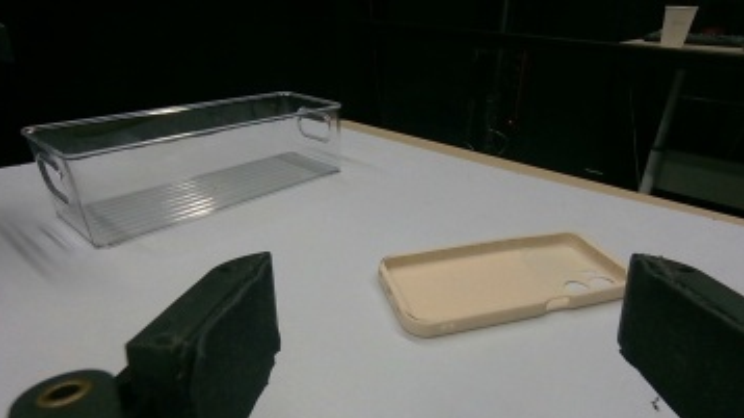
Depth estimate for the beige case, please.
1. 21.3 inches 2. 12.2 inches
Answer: 2
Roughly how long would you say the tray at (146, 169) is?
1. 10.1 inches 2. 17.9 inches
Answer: 1
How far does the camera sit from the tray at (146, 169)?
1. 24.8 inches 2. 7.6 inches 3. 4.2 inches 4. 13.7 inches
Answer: 4
